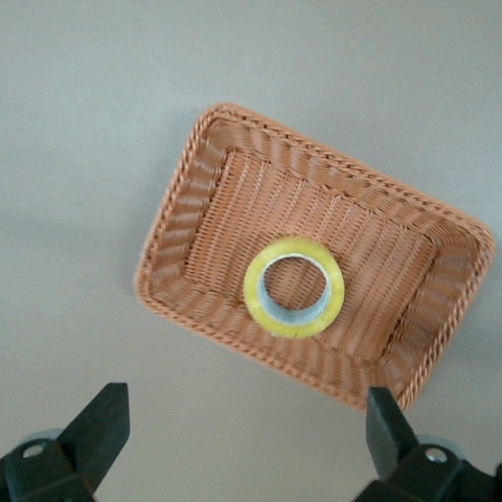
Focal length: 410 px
Q: how far are the fingertips from the wicker basket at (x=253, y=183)? Measure in centimetres. -> 35.4 centimeters.
Q: how far are the fingertips from the tape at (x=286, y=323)? Measure in centimetres. -> 30.3 centimeters.
